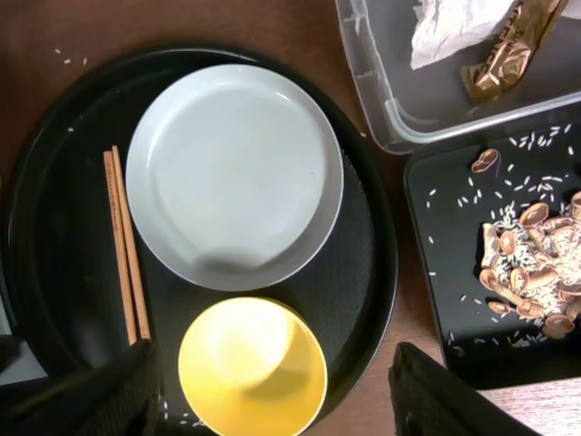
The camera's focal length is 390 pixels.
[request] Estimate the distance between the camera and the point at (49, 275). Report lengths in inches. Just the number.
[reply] 14.7
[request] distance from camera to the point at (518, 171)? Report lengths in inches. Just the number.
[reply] 12.3
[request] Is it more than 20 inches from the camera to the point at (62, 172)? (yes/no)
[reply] no
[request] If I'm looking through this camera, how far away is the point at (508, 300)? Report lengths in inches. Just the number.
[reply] 12.7
